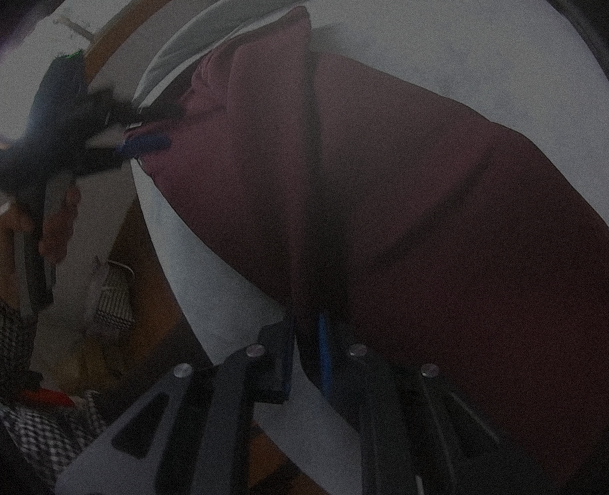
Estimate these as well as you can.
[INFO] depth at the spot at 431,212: 12.6 cm
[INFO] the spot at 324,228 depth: 15.4 cm
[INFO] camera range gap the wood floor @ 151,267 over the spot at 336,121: 106.3 cm
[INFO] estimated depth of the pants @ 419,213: 12.8 cm
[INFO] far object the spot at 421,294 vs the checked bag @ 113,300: the checked bag @ 113,300
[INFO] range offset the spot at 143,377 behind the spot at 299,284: 6.8 cm
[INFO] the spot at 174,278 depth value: 22.0 cm
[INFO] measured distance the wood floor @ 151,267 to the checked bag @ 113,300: 42.8 cm
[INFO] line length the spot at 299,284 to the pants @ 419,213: 8.4 cm
